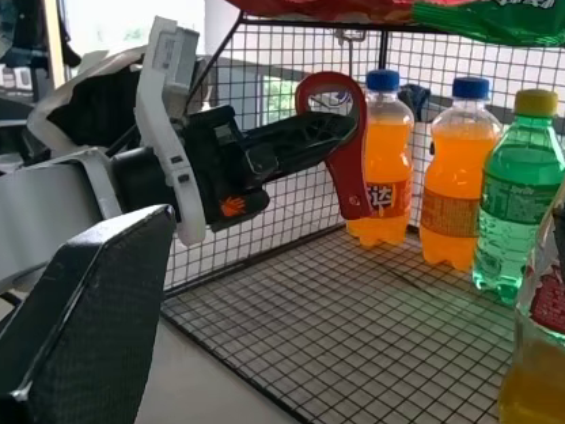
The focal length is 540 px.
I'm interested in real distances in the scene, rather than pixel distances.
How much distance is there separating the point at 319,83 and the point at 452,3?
102 millimetres

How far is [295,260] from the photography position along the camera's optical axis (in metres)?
0.475

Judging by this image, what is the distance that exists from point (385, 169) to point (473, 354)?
0.580 ft

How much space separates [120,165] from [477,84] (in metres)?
0.288

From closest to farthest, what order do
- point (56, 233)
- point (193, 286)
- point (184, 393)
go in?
1. point (56, 233)
2. point (184, 393)
3. point (193, 286)

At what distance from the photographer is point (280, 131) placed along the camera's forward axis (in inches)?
11.88

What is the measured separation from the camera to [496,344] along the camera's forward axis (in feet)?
1.181

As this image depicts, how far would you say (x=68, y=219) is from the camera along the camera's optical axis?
0.252 m

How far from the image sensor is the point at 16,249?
0.240 metres

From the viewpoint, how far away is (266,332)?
0.374 m

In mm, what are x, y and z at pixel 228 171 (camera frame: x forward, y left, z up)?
(284, 28, 21)

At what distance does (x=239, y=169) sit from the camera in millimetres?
283

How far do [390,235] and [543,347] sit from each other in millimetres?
240

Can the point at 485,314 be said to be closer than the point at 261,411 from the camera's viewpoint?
No

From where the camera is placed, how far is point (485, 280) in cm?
41.1

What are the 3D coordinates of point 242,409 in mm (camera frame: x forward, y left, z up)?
(308, 22, -109)

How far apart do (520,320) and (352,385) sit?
0.360 ft

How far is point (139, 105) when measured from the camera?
10.21 inches

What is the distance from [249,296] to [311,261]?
0.259ft

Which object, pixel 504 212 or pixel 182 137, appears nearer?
pixel 182 137

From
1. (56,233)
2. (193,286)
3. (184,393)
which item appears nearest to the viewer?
(56,233)

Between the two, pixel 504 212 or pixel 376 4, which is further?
pixel 504 212

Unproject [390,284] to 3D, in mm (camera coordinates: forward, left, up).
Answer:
(435, -87, -58)
